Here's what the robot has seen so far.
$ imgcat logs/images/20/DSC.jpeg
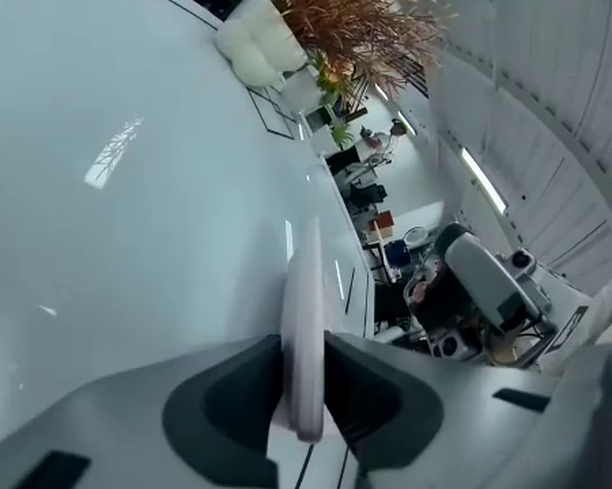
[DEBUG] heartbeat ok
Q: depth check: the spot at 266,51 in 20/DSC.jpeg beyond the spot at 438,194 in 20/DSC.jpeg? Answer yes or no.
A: no
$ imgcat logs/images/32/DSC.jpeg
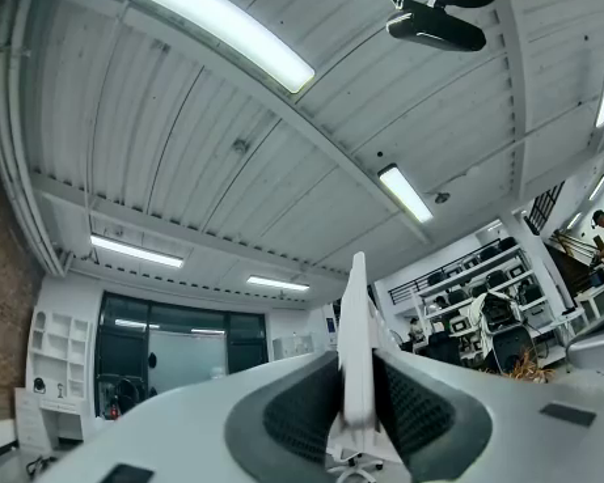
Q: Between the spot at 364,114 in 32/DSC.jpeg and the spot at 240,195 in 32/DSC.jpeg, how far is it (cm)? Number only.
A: 144.7
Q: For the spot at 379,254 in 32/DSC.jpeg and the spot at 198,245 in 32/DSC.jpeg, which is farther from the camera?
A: spot at 379,254 in 32/DSC.jpeg
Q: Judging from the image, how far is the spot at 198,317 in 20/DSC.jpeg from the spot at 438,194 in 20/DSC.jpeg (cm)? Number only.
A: 533.9
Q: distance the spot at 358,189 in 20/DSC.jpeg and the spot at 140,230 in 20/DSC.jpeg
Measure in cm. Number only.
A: 467.9
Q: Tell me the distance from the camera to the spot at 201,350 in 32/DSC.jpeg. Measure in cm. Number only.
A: 348.9
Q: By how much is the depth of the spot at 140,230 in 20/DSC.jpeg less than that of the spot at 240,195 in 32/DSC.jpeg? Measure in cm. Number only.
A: 204.9
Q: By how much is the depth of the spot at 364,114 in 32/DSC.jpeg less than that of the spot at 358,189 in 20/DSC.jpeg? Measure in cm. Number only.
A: 295.5
